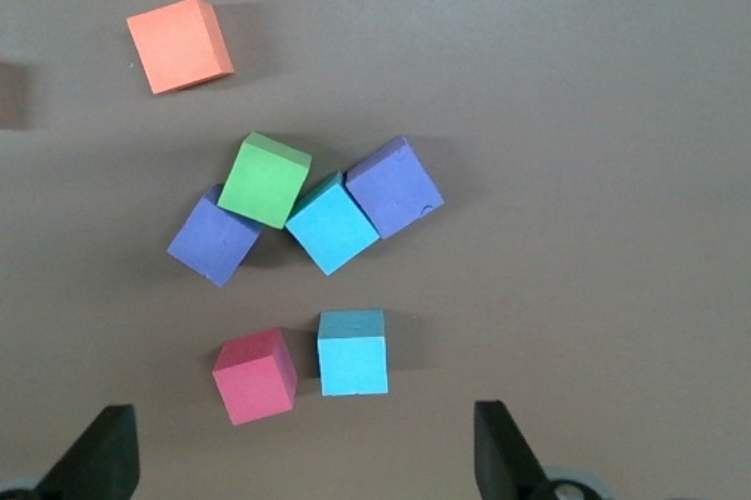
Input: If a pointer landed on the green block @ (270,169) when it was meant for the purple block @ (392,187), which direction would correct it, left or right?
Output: right
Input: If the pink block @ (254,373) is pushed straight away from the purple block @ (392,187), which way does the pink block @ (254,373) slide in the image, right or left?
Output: left
